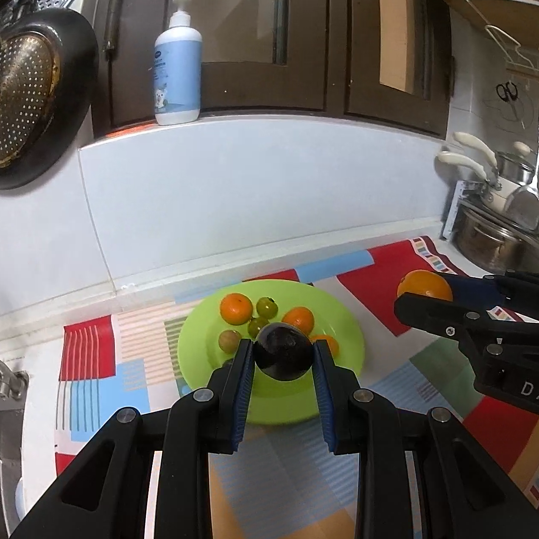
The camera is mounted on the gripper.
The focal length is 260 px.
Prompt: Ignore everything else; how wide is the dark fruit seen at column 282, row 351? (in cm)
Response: Somewhere near 2.8 centimetres.

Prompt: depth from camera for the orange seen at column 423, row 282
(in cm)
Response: Somewhere near 12.9 centimetres.

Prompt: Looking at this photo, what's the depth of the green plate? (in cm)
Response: I'd say 23.6 centimetres.

